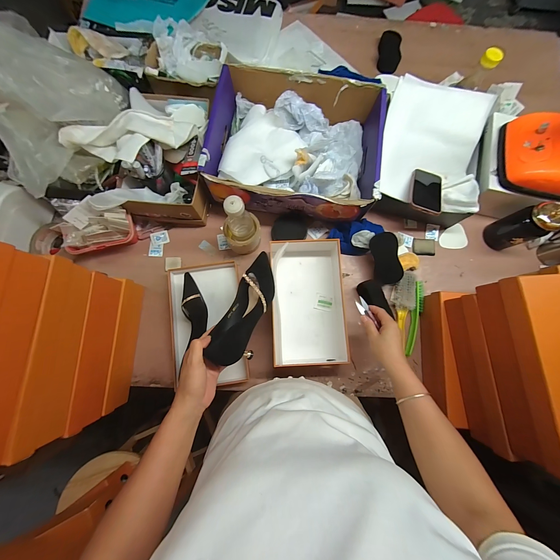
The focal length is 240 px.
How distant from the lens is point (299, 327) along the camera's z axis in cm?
63.0

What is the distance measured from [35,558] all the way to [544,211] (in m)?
1.22

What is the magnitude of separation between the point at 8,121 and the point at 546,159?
45.03 inches

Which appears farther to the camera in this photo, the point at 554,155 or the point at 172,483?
the point at 554,155

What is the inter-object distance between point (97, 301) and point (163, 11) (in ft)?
3.10

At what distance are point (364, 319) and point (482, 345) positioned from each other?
0.695ft

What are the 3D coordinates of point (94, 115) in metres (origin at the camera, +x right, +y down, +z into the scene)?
(-0.414, -0.367, 0.545)

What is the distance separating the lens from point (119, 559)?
0.27 metres

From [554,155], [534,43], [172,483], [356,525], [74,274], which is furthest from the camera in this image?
[534,43]

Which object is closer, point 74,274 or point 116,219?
point 74,274

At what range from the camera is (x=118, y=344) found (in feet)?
1.77

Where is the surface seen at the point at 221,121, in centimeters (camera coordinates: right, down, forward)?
(-14.4, -39.1, 60.5)

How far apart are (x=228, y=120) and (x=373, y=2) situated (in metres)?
1.85

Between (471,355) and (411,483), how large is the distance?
0.35 meters

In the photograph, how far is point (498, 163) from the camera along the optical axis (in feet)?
1.92

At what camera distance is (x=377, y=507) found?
0.20 meters

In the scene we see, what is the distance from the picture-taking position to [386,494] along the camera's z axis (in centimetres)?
21.6

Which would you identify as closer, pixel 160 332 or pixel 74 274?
pixel 74 274

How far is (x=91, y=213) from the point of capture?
0.59 meters

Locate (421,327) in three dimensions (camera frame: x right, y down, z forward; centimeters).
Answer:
(36.5, 12.3, 62.9)

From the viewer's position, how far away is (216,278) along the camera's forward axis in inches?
24.68

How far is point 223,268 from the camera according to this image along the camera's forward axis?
24.58 inches

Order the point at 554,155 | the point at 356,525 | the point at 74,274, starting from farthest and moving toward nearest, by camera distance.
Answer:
the point at 554,155
the point at 74,274
the point at 356,525
